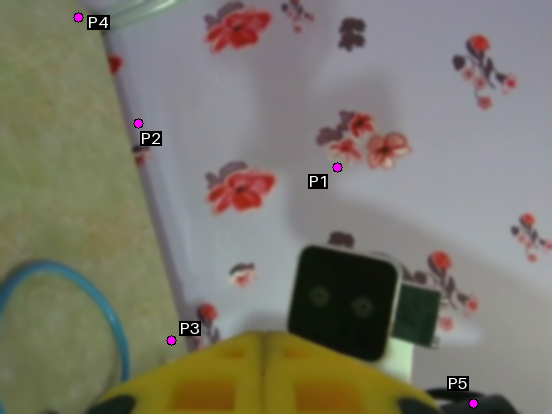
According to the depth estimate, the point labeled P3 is 22.7 inches from the camera.
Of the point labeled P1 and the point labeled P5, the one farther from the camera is the point labeled P1.
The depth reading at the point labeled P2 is 28.6 inches.
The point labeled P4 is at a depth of 24.3 inches.
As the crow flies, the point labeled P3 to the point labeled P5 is 17.0 inches.
